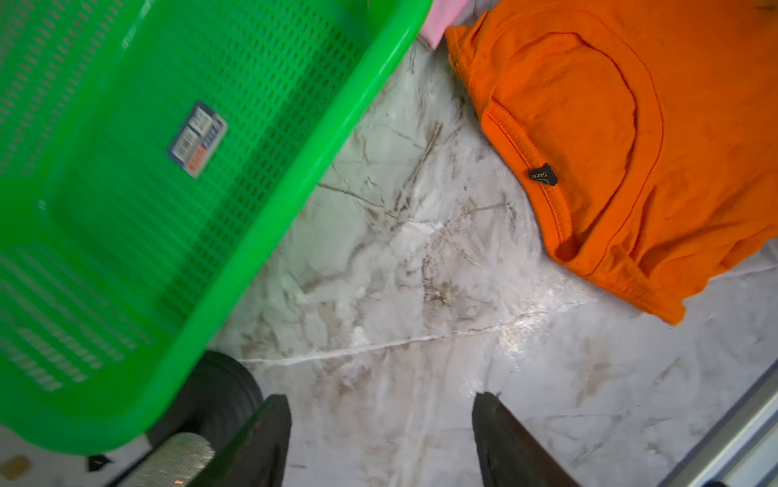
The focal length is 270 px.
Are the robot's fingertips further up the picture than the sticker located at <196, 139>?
Nope.
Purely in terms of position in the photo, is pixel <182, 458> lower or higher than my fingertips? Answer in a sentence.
In the photo, pixel <182, 458> appears lower than the fingertips.
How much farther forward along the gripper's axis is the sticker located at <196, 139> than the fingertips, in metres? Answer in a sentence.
Projected onto the approach axis, the distance from the fingertips to the sticker located at <196, 139> comes to 0.194 m.
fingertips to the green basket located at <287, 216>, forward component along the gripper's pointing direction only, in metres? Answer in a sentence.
Depth-wise, along the approach, the green basket located at <287, 216> lies in front of the fingers by 0.082 m.
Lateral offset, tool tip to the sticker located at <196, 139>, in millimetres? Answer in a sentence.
The off-center distance of the sticker located at <196, 139> from the gripper centerline is 166 mm left.
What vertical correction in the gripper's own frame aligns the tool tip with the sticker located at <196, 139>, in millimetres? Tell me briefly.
You'd move 62 mm up.
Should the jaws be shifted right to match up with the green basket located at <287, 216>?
Nope.
